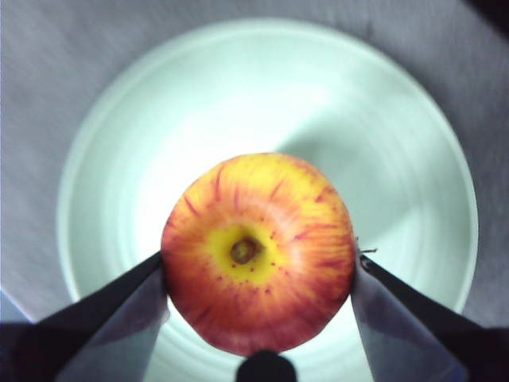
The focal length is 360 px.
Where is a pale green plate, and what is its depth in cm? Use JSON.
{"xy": [301, 89], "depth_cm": 18.1}
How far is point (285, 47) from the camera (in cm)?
17.1
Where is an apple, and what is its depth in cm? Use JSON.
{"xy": [258, 244], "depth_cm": 11.1}
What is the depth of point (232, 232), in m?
0.11
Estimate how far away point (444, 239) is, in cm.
17.6
